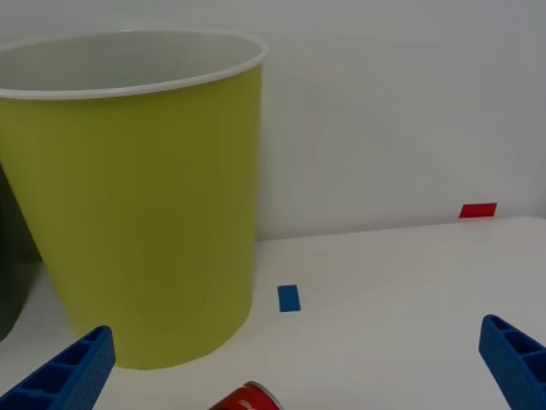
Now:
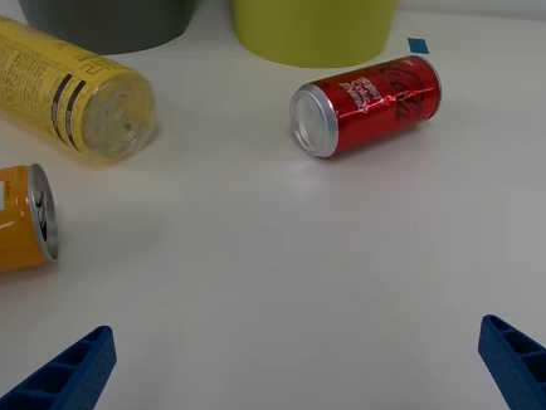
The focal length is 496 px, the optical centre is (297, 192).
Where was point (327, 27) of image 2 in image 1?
[165, 328]
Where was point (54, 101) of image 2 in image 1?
out of view
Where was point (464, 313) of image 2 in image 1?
out of view
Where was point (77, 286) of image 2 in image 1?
out of view
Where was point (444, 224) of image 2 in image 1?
out of view
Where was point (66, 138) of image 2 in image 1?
out of view
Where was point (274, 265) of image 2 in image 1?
out of view
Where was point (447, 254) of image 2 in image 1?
out of view
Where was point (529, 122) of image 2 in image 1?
out of view
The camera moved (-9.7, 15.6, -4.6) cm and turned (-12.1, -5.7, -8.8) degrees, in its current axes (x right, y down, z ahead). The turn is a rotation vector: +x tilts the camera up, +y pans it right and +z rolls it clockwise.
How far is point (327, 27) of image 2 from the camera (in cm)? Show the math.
Match in image 1: (165, 328)
Lens distortion: small
Corrected for the turn = (165, 328) rotated by (12.1, 5.7, 8.8) degrees = (209, 202)
Shift in y = 202 - 27 = 175 px
Pixels from centre = 202 - 192 = 10 px
Depth = (focal length × move down - pixels from centre × move ahead) / shift = (496 × 15.6 - 10 × (-4.6)) / 175 = (7737.6 - (-46)) / 175 = 7783.6 / 175 = 44.5 cm
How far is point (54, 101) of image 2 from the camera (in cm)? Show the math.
Match in image 1: out of view, so can't triangulate
Depth by eye ≈ 30.1 cm
